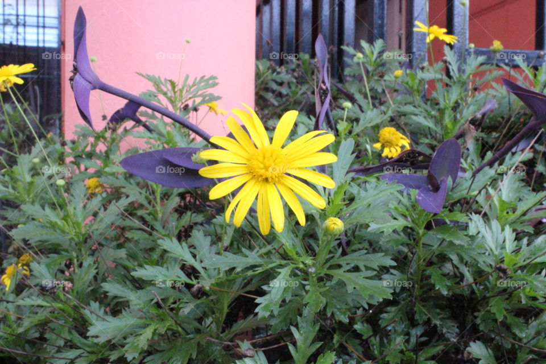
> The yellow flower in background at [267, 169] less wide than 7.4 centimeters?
yep
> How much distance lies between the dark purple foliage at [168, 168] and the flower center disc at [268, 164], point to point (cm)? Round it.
5 centimeters
